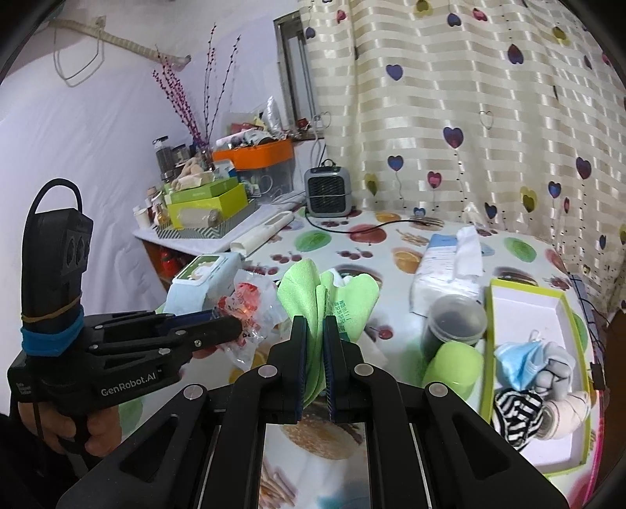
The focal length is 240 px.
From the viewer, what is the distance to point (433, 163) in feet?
1.910

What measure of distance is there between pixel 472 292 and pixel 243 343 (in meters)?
0.255

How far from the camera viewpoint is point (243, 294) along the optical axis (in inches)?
7.52

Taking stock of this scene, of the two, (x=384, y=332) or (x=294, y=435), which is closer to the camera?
(x=294, y=435)

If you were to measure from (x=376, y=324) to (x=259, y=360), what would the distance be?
0.191 m

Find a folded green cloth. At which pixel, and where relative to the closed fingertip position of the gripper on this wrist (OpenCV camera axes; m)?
(313, 297), offset (0.000, -0.019, -0.006)

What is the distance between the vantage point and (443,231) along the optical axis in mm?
498

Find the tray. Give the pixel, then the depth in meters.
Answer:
(487, 352), 0.218 meters

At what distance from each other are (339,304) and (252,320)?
0.077 m

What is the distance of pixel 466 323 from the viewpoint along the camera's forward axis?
20.9 centimetres

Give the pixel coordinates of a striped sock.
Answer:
[516, 411]

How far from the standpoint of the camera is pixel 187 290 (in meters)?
0.333

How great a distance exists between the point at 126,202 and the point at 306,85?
94.5 cm

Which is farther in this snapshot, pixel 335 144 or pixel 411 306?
pixel 335 144

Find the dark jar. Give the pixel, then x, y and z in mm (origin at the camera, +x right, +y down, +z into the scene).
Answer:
(454, 322), at (149, 63, 215)

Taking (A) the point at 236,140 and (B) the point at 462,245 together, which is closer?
(B) the point at 462,245

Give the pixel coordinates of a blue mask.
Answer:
(520, 358)

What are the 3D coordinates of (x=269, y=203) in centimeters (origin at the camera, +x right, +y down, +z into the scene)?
(-14.9, -21.1, 83.8)

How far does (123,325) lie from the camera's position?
0.133 meters

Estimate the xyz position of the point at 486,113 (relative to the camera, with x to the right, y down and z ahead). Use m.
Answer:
(0.453, -0.387, 0.407)

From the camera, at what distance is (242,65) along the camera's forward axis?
2.336 ft

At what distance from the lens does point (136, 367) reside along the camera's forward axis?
3.31 inches
